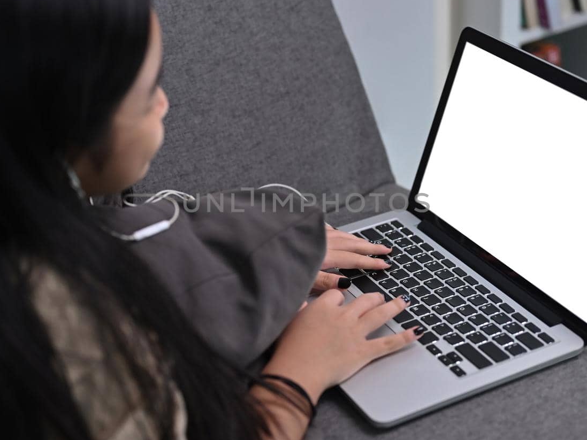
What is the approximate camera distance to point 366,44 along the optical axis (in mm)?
1710

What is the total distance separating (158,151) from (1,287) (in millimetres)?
507

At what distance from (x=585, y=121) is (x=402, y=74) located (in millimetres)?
1013

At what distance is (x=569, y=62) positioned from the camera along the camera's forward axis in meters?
2.03

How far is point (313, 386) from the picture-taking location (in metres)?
0.75

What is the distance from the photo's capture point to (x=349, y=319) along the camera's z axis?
31.7 inches

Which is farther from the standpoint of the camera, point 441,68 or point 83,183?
point 441,68

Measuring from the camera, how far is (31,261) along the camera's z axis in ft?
1.94

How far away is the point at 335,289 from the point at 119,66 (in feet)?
1.29

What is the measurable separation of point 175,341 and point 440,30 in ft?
4.29

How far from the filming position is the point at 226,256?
792 mm

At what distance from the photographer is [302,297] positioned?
79cm

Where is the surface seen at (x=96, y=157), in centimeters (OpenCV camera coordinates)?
(-15, -5, 62)

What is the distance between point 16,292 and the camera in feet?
1.88

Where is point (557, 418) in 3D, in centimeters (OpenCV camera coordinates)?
(24, 18, 73)

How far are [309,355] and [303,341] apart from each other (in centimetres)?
2

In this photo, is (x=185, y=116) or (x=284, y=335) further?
(x=185, y=116)

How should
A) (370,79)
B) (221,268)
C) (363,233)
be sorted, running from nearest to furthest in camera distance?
(221,268)
(363,233)
(370,79)

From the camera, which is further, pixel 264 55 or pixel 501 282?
pixel 264 55

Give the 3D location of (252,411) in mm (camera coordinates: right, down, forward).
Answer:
(-35, 165, 704)

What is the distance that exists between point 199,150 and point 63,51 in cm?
53

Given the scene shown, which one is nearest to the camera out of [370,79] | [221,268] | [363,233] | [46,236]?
[46,236]

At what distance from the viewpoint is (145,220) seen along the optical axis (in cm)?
79
